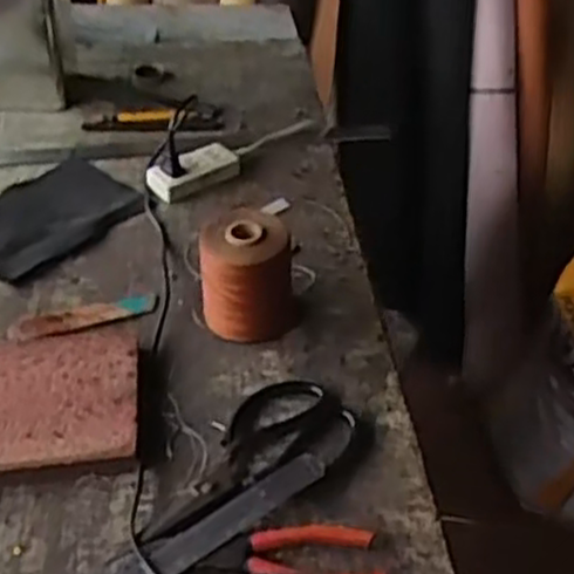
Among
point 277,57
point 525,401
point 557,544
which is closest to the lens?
point 277,57

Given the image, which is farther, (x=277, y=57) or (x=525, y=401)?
(x=525, y=401)

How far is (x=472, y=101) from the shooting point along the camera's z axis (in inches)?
72.94

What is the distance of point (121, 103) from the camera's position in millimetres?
1187

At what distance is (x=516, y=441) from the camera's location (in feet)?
5.13

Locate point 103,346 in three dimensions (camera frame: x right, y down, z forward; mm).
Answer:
(-160, 51, 804)

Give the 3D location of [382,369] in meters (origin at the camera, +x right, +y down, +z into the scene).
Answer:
(0.089, 0.076, 0.821)

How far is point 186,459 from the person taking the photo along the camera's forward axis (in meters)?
0.74

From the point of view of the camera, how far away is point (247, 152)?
3.533 feet

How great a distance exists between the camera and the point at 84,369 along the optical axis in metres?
0.78

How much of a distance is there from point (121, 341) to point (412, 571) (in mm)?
326

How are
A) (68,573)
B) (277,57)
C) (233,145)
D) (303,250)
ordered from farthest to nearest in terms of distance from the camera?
(277,57)
(233,145)
(303,250)
(68,573)

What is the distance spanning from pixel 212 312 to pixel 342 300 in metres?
0.15

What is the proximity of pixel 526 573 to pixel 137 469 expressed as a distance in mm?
1289

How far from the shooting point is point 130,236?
0.96 m

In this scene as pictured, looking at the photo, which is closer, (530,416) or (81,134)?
(81,134)

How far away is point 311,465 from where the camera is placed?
0.71m

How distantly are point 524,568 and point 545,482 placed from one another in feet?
0.83

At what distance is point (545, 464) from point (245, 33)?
92.0 cm

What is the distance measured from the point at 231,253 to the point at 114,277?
0.17 m

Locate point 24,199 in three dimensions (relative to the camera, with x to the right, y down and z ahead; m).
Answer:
(-0.294, -0.099, 1.022)

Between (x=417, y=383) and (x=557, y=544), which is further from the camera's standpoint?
(x=417, y=383)

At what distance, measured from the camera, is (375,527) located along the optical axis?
0.69 metres
